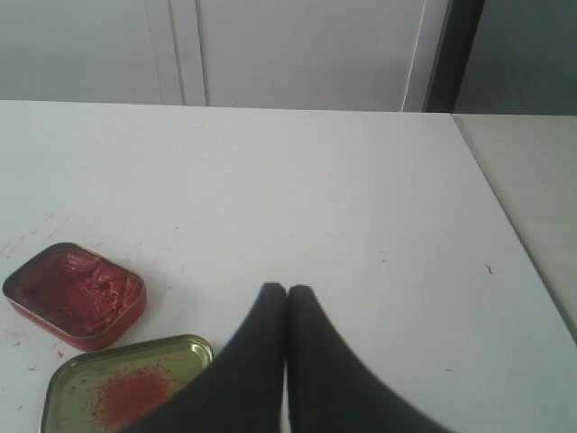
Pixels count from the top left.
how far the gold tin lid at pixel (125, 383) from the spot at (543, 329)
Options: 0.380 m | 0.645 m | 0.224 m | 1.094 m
0.380 m
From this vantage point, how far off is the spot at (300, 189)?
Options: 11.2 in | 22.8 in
22.8 in
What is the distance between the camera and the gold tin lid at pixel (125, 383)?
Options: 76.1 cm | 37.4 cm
37.4 cm
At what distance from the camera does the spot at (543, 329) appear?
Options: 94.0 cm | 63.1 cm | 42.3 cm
42.3 cm
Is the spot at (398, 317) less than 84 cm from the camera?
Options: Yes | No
Yes
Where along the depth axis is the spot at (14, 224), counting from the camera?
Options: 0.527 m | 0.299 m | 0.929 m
0.527 m
